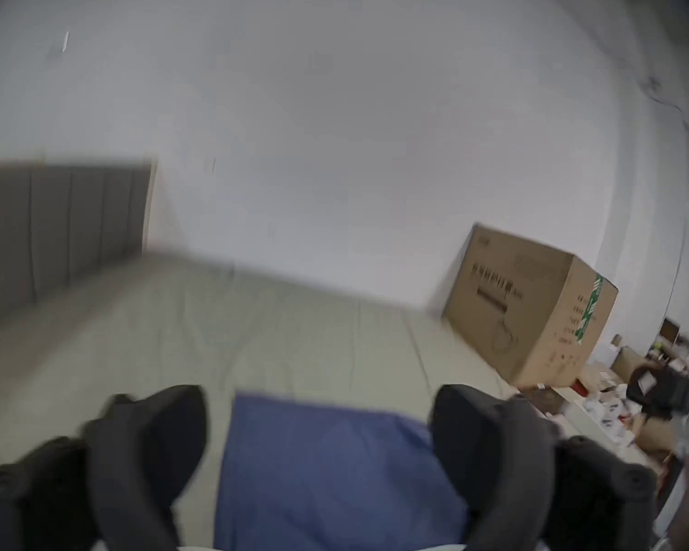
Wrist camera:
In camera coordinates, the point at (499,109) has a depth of 1027 millimetres.
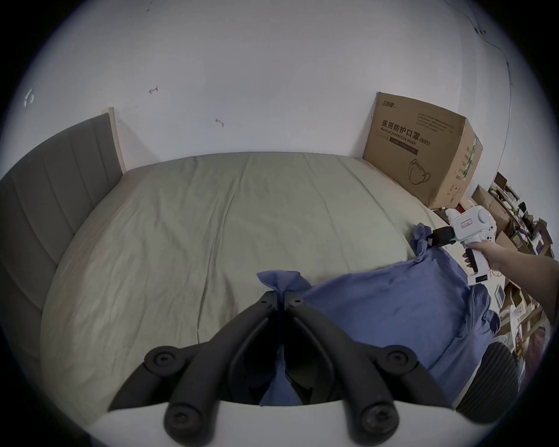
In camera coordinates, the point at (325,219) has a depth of 418 millimetres.
